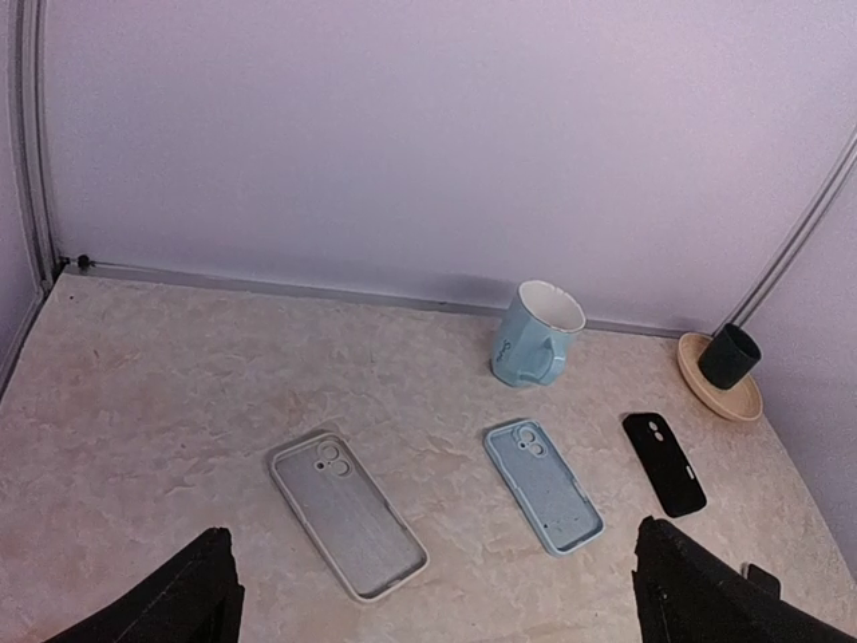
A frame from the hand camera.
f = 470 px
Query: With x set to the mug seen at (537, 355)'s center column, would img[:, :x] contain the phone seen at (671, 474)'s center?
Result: no
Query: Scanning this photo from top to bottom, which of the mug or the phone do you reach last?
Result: the phone
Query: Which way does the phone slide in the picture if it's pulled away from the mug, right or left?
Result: right
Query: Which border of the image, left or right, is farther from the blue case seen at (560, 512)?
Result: left
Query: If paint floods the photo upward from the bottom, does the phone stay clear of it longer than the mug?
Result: no
